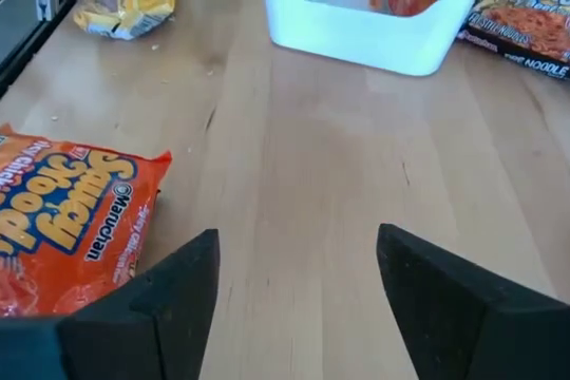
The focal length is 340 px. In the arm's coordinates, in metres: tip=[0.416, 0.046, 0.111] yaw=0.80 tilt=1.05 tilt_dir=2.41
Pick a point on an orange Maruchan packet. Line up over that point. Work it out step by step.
Orange Maruchan packet: at (37, 212)
Where the gripper would land: (293, 346)
Offset right in the image ≈ -0.128 m
Offset up in the image ≈ 0.047 m
Image right, in the arm's axes = (cos(yaw), sin(yaw)) = (cos(0.80), sin(0.80)) = (0.697, 0.717)
Image up, in the arm's axes = (-sin(yaw), cos(yaw)) = (-0.717, 0.697)
Move = offset right × image right + offset up × image up = -0.128 × (0.697, 0.717) + 0.047 × (-0.717, 0.697) = (-0.123, -0.059) m
Target = tip + move = (0.416, 0.046) + (-0.123, -0.059) = (0.293, -0.013) m
Length of the move = √((-0.123)² + (-0.059)²) = 0.136 m
Lined up before the move (within 0.02 m)? 0.136 ≥ 0.02, so no
